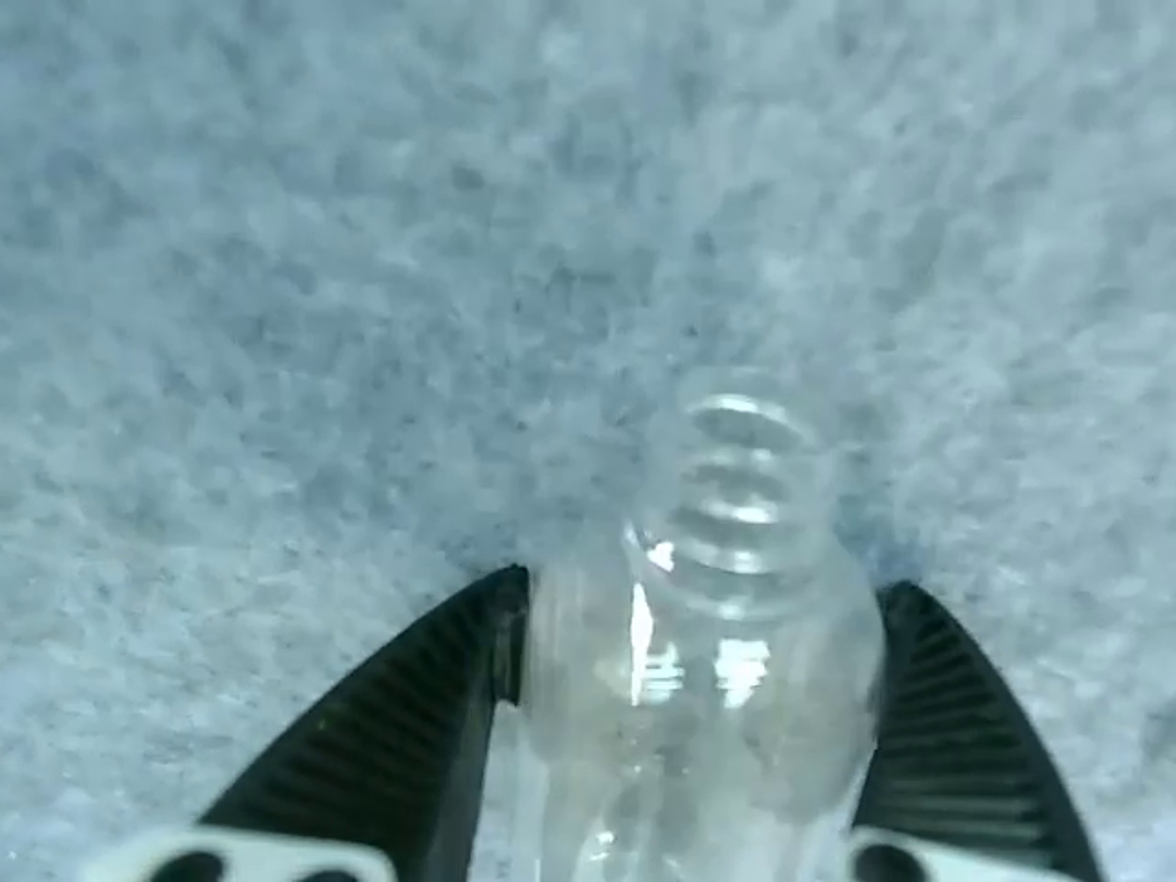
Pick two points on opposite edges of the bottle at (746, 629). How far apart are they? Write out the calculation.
Physical size ≈ 4.7 cm
Endpoints: (530, 622), (883, 634)
Size in the image = √((883 − 530)² + (634 − 622)²) = 353 px
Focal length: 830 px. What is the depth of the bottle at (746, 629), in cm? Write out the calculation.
Depth = focal length × physical size ÷ size in the image = 830 × 4.7 ÷ 353 = 11.1 cm
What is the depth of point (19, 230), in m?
0.10
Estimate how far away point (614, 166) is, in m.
0.09
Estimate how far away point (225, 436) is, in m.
0.11
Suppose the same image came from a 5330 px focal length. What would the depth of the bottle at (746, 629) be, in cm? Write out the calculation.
Depth = focal length × physical size ÷ size in the image = 5330 × 4.7 ÷ 353 = 71.0 cm
